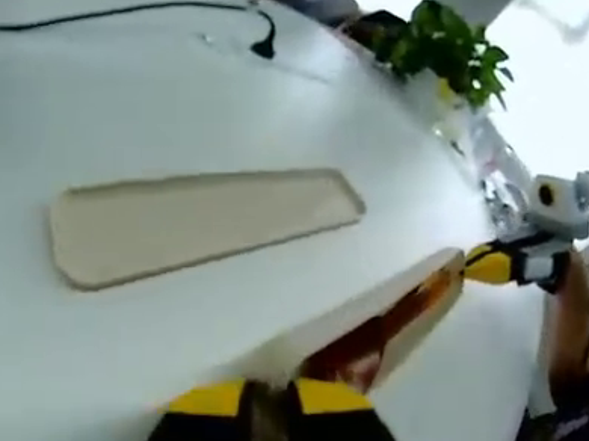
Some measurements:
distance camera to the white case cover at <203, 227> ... 17.3 centimetres.
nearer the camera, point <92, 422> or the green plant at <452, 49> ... Point <92, 422>.
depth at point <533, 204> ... 27.9 centimetres.
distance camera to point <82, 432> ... 7.8 centimetres.
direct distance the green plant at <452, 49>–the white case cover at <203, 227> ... 92.7 centimetres.
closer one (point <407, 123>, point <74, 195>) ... Point <74, 195>.
